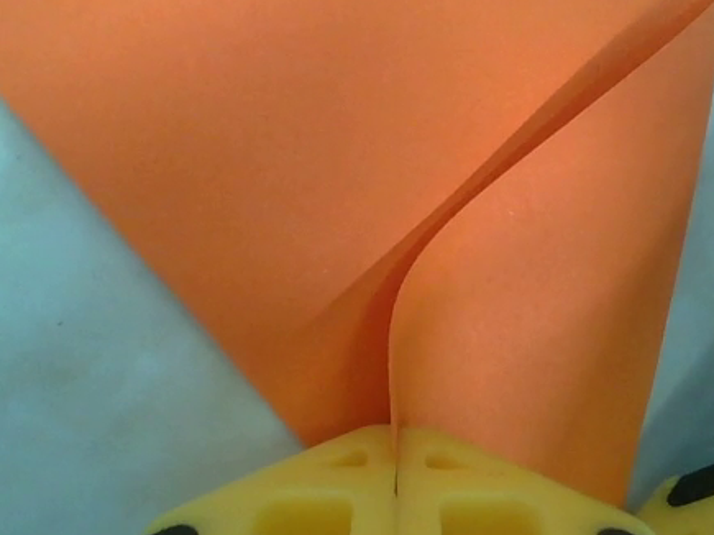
Operator: From the spot at pixel [586, 340], how far is the spot at pixel [375, 307]? (in mm)
Robot: 37 mm
Operator: How far away does the spot at pixel [573, 407] sit from the point where this was shot? (in mm)
Robot: 104 mm
Operator: quick q: the spot at pixel [586, 340] farther from cam than the spot at pixel [12, 133]?
Robot: Yes
Operator: Check whether the distance from the camera to the spot at pixel [406, 463] exceeds 40 mm.
Robot: Yes
Operator: Determine whether the spot at pixel [375, 307] is located at a distance greater than 200 mm from the camera.
Robot: No
Operator: Depth reading at the spot at pixel [555, 120]? (in mm)
Robot: 97 mm
Operator: Estimate the camera's range to the spot at pixel [148, 320]. (in mm)
Robot: 82 mm
Operator: In three-dimensional space, how far apart are the spot at pixel [555, 120] and the spot at pixel [573, 407]? (in mm)
Robot: 46 mm
